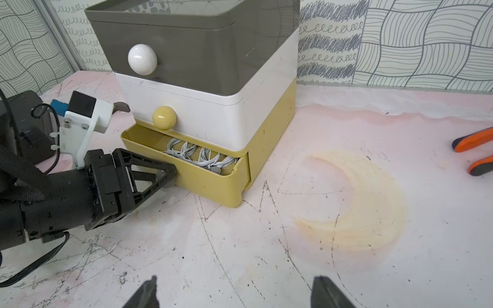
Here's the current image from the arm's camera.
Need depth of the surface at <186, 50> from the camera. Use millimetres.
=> Its depth is about 225 mm.
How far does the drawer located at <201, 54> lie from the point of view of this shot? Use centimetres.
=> About 22.1 cm from the camera.
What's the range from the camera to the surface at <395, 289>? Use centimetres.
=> It's roughly 24.6 cm from the lens.
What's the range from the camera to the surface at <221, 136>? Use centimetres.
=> About 28.4 cm from the camera.
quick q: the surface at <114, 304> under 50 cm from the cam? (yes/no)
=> yes
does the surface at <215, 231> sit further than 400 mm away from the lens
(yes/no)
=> no
